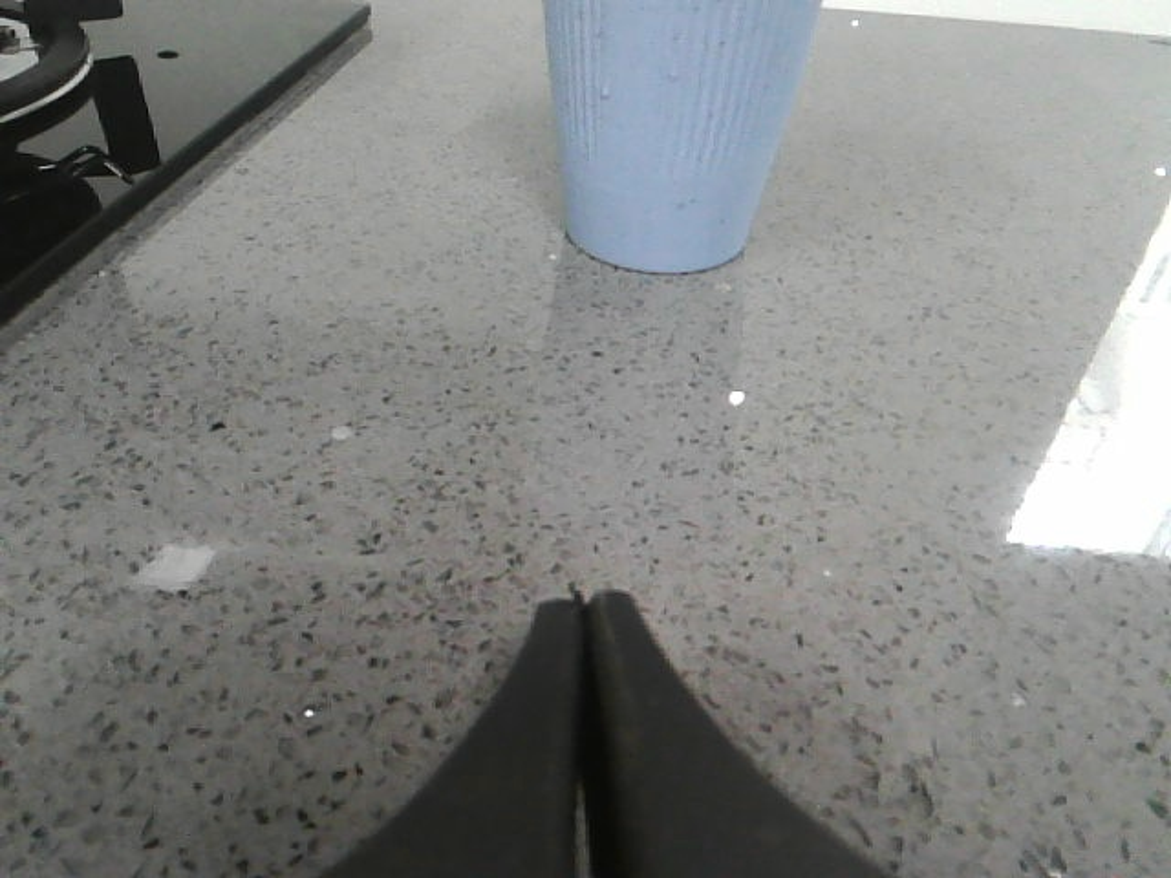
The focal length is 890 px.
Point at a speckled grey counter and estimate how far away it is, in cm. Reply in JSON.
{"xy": [366, 456], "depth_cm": 18.7}
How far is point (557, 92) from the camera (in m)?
0.241
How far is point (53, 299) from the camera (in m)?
0.228
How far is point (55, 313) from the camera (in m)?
0.223
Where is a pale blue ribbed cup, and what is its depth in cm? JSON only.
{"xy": [676, 119], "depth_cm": 22.3}
